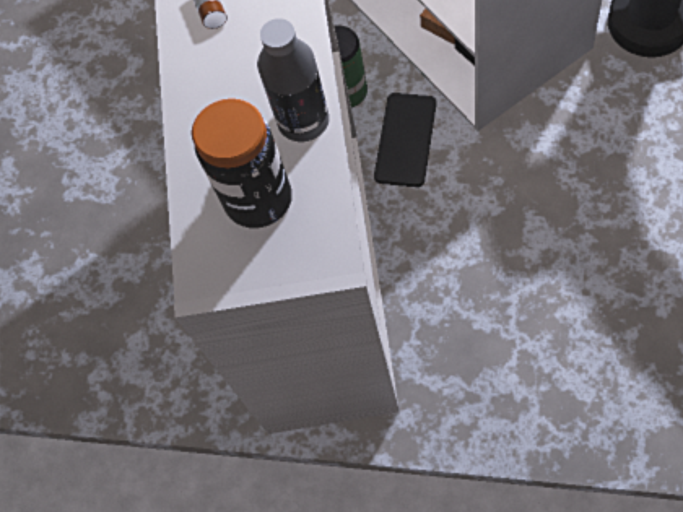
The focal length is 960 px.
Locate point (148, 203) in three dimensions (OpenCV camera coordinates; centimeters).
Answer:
(-27.9, -7.5, 145.6)

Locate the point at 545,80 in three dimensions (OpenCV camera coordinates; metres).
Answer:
(0.311, -0.268, 1.453)

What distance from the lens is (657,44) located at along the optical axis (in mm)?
1427

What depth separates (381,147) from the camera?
4.722ft

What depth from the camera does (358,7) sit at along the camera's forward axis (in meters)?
1.552

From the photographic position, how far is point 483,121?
1.424 meters

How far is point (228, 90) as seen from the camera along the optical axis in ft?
3.267

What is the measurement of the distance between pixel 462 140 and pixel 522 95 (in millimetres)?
116

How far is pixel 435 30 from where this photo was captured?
1.498 meters

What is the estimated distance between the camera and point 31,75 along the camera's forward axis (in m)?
1.578

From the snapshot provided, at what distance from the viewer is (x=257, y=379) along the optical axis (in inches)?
42.59

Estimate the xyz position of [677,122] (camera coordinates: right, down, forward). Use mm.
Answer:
(502, -200, 1405)

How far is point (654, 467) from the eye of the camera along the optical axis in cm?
120.0
